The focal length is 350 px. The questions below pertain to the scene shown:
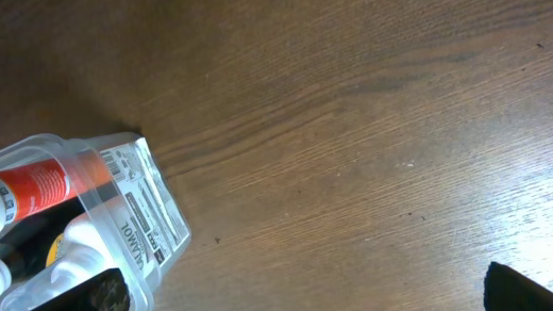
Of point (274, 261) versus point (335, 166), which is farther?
point (274, 261)

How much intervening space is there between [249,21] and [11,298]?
0.24 m

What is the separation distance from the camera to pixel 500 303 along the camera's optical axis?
0.08 metres

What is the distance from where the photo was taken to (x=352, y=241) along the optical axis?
0.944 feet

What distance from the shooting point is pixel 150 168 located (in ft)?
0.96

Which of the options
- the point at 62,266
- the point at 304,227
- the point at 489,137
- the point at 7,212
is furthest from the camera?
the point at 304,227

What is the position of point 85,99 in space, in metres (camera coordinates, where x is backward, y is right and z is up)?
(-0.304, -0.164, 0.048)

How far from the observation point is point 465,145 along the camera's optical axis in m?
0.26

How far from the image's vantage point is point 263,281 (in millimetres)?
311

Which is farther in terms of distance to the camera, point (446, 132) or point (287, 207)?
point (287, 207)

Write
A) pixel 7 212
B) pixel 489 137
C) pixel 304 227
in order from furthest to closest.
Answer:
pixel 304 227, pixel 489 137, pixel 7 212

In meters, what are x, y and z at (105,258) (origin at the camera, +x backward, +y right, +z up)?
(-0.213, -0.104, -0.063)

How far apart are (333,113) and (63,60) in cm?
23.2

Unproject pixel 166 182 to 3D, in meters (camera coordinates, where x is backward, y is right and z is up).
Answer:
(-0.306, -0.096, -0.024)

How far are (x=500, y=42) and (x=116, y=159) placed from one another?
0.29m

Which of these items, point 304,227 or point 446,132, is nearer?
point 446,132

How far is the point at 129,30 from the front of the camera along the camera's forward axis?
28.4 cm

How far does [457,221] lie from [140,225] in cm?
24.1

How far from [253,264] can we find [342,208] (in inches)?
3.80

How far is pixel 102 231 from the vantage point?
212mm

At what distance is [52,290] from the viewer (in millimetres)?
199

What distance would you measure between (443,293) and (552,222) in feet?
0.33

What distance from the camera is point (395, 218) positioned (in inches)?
10.91
